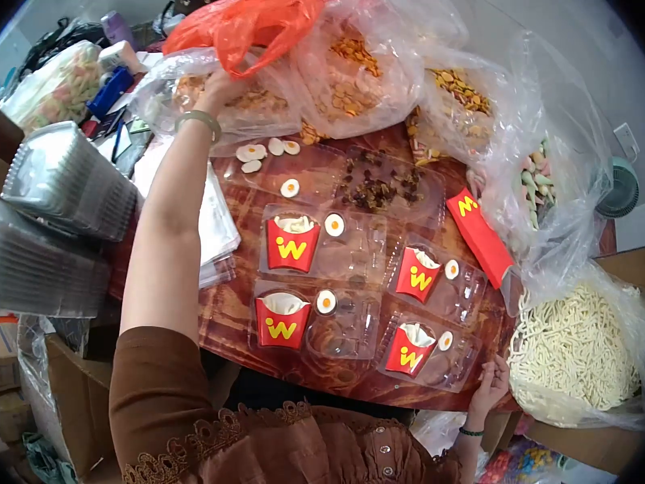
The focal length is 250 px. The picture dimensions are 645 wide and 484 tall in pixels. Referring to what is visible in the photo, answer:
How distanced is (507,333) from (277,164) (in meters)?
0.599

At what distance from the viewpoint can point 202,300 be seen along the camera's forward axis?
36.9 centimetres

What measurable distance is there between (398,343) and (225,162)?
432 mm

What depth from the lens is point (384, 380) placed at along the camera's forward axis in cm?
37.0

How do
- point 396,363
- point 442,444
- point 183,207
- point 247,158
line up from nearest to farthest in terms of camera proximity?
1. point 183,207
2. point 396,363
3. point 247,158
4. point 442,444

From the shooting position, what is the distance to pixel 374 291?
391 mm

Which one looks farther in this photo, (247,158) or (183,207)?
(247,158)

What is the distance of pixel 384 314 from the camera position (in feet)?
1.280

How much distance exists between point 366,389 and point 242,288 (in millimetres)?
271

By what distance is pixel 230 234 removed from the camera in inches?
15.18

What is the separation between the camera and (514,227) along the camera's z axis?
37.3 cm

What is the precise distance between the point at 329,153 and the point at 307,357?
1.178 feet

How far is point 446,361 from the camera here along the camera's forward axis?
37.0 centimetres

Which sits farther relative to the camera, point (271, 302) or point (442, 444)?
point (442, 444)

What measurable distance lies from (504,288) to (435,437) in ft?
1.855

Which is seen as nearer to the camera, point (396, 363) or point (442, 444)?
point (396, 363)

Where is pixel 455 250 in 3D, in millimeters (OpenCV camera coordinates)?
(255, 16, 426)

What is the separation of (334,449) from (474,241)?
1.334ft

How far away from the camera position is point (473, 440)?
0.285 metres

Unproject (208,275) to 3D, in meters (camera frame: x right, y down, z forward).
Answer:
(-0.188, 0.054, 0.373)

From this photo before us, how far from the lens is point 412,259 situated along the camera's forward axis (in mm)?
378

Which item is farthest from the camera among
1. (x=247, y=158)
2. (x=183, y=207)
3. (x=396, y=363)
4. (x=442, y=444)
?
(x=442, y=444)

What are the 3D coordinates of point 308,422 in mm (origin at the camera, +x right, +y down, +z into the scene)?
(-12, 166, 183)
